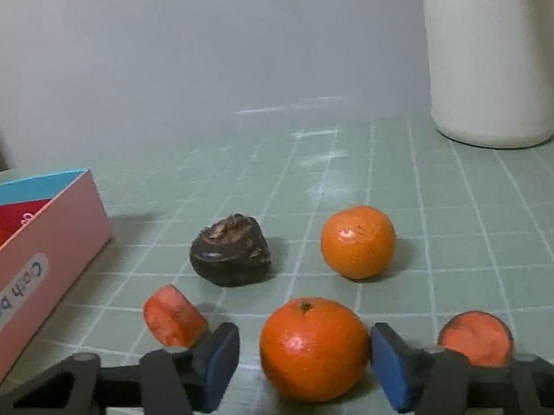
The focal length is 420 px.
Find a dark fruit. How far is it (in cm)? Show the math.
Position in the image: (229, 253)
Edge pixels: (194, 269), (265, 239)
Apparent size = sqrt((265 - 194)**2 + (269 - 239)**2) = 77 px
True size ~ 4.3 cm
Depth = focal length * true size / apparent size = 420 * 4.3 / 77 = 23.5 cm
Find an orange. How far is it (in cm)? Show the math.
Position in the image: (313, 342)
Edge pixels: (314, 297), (314, 402)
Apparent size = 402 - 297 = 105 px
True size ~ 3.8 cm
Depth = focal length * true size / apparent size = 420 * 3.8 / 105 = 15.2 cm
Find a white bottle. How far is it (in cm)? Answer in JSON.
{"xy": [491, 20], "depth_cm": 27.1}
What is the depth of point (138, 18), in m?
0.457
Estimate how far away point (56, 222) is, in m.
0.235
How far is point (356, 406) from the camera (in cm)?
15.0
